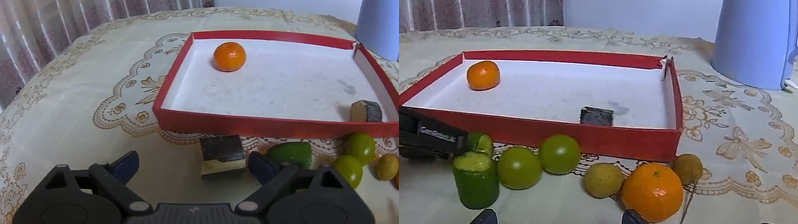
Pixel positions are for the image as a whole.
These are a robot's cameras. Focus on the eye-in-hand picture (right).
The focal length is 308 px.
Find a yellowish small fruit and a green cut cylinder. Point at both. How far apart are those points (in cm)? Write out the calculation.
Yellowish small fruit: at (602, 180), depth ≈ 22.4 cm
Green cut cylinder: at (476, 180), depth ≈ 21.7 cm
Offset across the image ≈ 9.3 cm
Depth offset = 22.4 - 21.7 = 0.7 cm
Straight-line distance = √(offset across the image² + depth offset²) = √(9.3² + 0.7²) = 9.3 cm
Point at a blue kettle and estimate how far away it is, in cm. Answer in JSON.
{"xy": [763, 21], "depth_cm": 37.0}
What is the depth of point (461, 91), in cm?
40.8
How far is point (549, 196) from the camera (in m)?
0.238
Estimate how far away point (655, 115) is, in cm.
33.4
